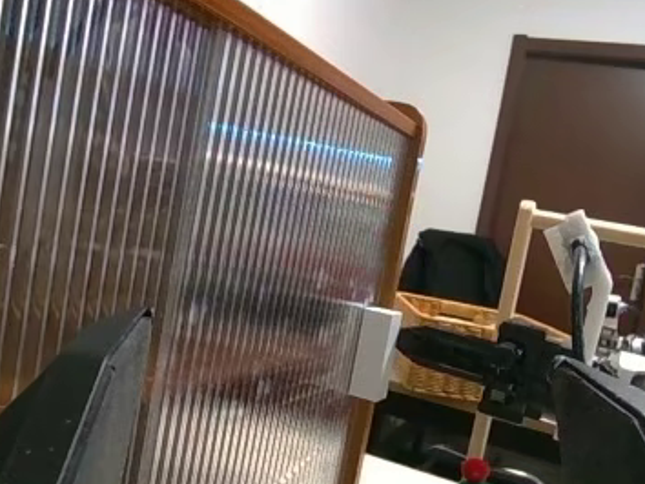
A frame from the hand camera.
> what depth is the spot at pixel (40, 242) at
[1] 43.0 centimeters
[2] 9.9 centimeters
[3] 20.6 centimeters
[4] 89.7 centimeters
3
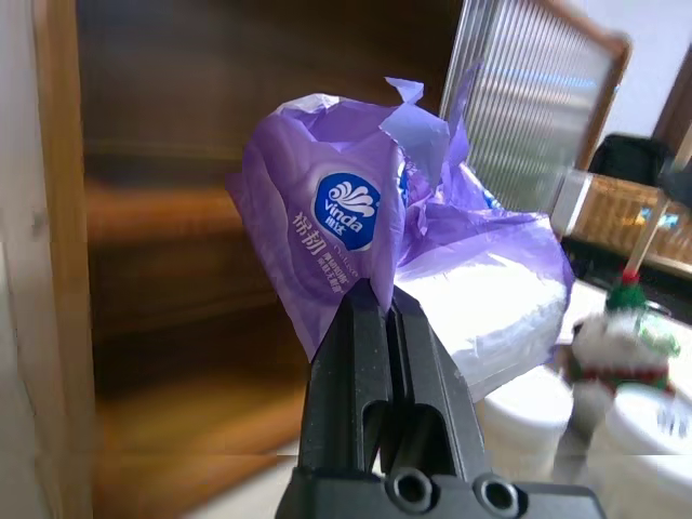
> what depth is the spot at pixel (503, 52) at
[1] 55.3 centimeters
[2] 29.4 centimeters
2
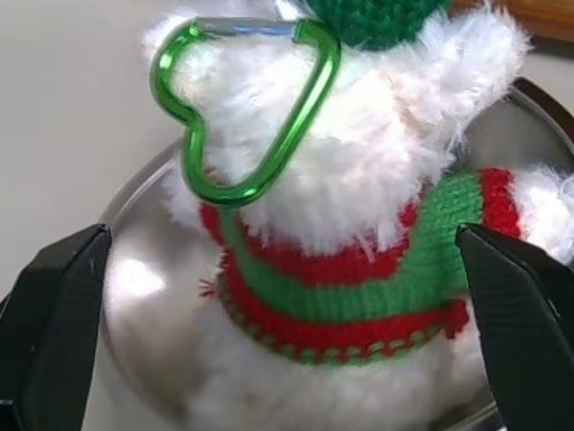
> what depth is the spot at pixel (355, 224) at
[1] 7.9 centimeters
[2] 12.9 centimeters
2
